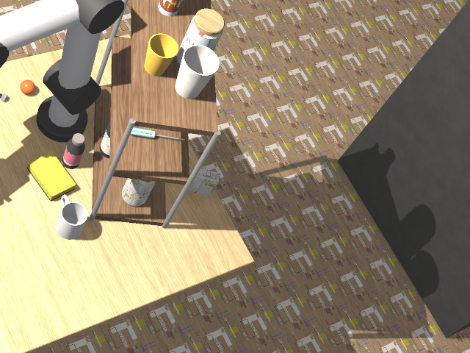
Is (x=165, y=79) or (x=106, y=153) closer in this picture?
(x=165, y=79)

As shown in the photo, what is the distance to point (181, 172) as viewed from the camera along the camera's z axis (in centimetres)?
216.8

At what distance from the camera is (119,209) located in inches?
91.26

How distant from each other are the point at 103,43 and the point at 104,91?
0.610 feet

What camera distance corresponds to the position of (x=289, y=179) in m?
3.686

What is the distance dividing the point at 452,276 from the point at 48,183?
5.784 feet

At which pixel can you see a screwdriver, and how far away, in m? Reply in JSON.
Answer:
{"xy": [147, 133], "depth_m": 2.171}

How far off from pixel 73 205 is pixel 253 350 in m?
1.255

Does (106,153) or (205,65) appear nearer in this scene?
(205,65)

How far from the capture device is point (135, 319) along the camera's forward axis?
10.358ft

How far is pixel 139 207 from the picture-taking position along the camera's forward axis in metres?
2.340

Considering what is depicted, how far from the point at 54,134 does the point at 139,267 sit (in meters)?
0.419

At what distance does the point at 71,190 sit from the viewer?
91.28 inches

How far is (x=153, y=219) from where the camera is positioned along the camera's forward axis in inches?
92.01

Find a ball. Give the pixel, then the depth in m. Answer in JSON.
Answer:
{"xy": [27, 87], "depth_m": 2.392}

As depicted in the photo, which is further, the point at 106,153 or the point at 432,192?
the point at 432,192

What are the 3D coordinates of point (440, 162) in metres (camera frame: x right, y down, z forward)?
(0.756, -0.050, 3.289)

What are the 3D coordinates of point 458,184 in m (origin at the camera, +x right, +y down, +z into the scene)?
(0.812, 0.028, 3.240)

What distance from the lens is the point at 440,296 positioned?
3494 mm
